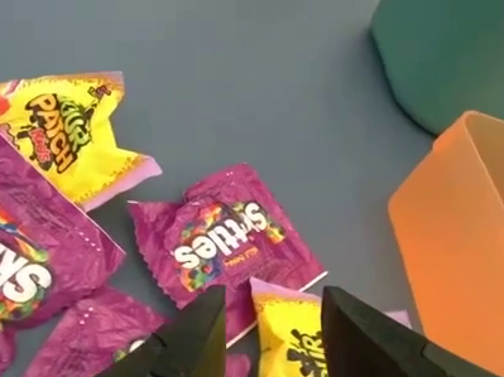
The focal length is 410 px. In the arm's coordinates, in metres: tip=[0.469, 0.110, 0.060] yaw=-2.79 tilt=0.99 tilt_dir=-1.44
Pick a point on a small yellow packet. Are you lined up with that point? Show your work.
Small yellow packet: at (289, 359)
Spot straight below the gripper: (213, 364)
Offset right in the picture: about 0.024 m
Offset up in the picture: about -0.001 m
Picture right, in the arm's axes = (cos(yaw), sin(yaw)) = (cos(-2.79), sin(-2.79)) = (-0.939, -0.344)
Picture up, in the arm's axes = (-sin(yaw), cos(yaw)) = (0.344, -0.939)
Move = offset right * picture right + offset up * picture up = 0.024 * (-0.939, -0.344) + (-0.001) * (0.344, -0.939) = (-0.023, -0.007) m
Target = tip + move = (0.469, 0.110) + (-0.023, -0.007) = (0.446, 0.103) m
Distance to move = sqrt((-0.023)^2 + (-0.007)^2) = 0.024 m
Lined up (within 0.02 m)? 0.024 >= 0.02, so no
